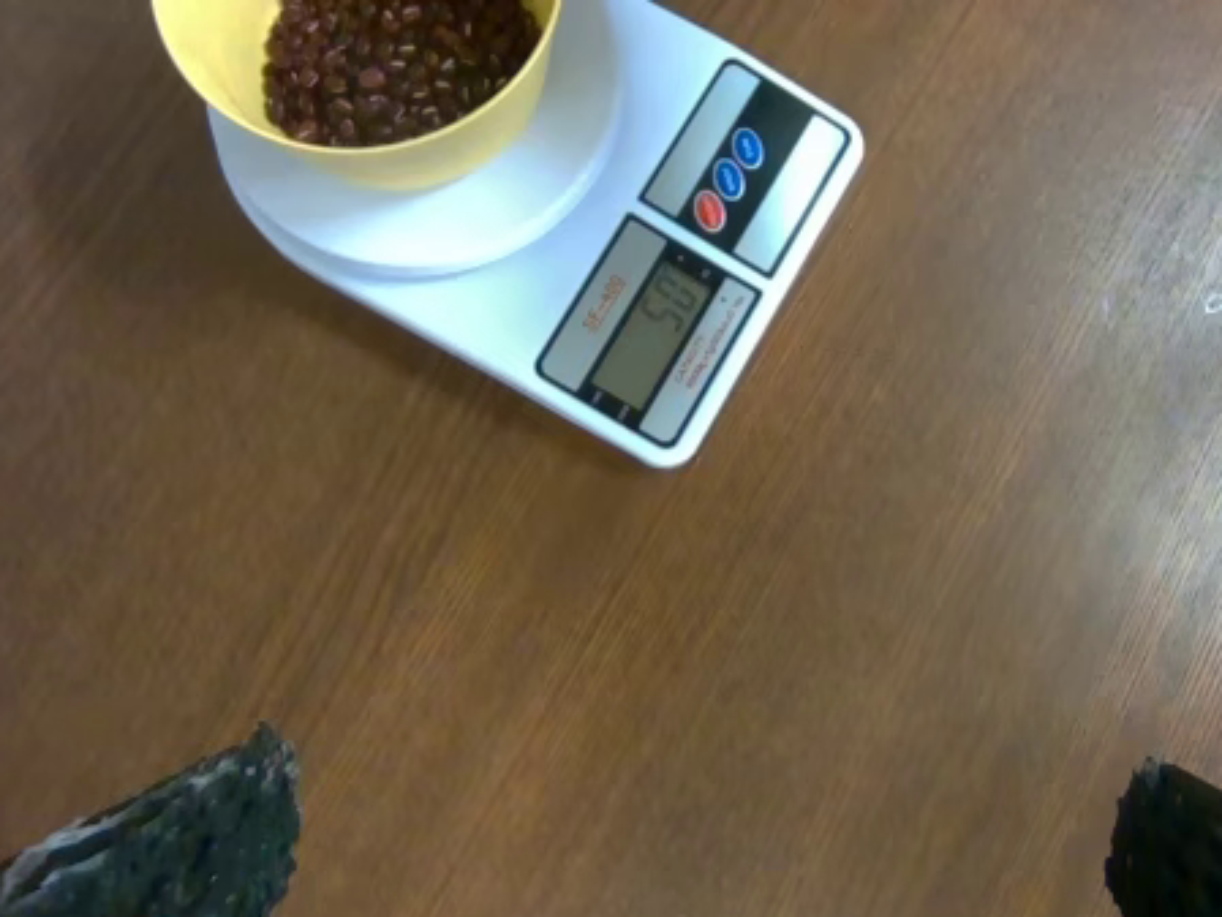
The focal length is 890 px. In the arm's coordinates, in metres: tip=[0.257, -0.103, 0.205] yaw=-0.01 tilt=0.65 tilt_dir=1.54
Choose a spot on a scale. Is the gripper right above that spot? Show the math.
Scale: at (594, 268)
Where the gripper would land: (705, 707)
Error right in the picture ≈ -0.042 m
Error up in the picture ≈ 0.152 m
Picture right, in the arm's axes = (cos(yaw), sin(yaw)) = (cos(-0.01), sin(-0.01)) = (1.000, -0.010)
Picture up, in the arm's axes = (-sin(yaw), cos(yaw)) = (0.010, 1.000)
Move = error right · picture right + error up · picture up = -0.042 · (1.000, -0.010) + 0.152 · (0.010, 1.000) = (-0.040, 0.152) m
Goal = tip + move = (0.257, -0.103) + (-0.040, 0.152) = (0.217, 0.049) m
Length of the move = √((-0.040)² + 0.152²) = 0.157 m
Lined up (within 0.02 m)? 0.157 ≥ 0.02, so no
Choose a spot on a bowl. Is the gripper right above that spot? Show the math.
Bowl: at (425, 164)
Where the gripper would land: (705, 707)
Error right in the picture ≈ -0.088 m
Error up in the picture ≈ 0.162 m
Picture right, in the arm's axes = (cos(yaw), sin(yaw)) = (cos(-0.01), sin(-0.01)) = (1.000, -0.010)
Picture up, in the arm's axes = (-sin(yaw), cos(yaw)) = (0.010, 1.000)
Move = error right · picture right + error up · picture up = -0.088 · (1.000, -0.010) + 0.162 · (0.010, 1.000) = (-0.086, 0.163) m
Goal = tip + move = (0.257, -0.103) + (-0.086, 0.163) = (0.171, 0.060) m
Length of the move = √((-0.086)² + 0.163²) = 0.184 m
Lined up (within 0.02 m)? 0.184 ≥ 0.02, so no
